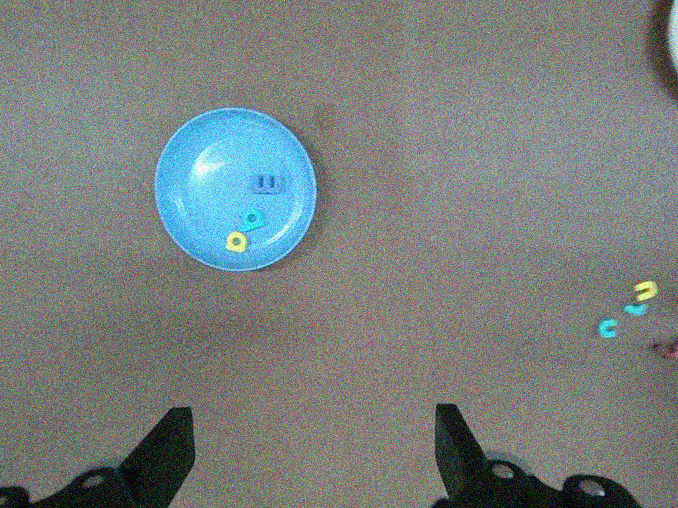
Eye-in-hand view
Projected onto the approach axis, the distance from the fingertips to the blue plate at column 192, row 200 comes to 37cm.
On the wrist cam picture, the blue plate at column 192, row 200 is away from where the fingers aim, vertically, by 10cm up.
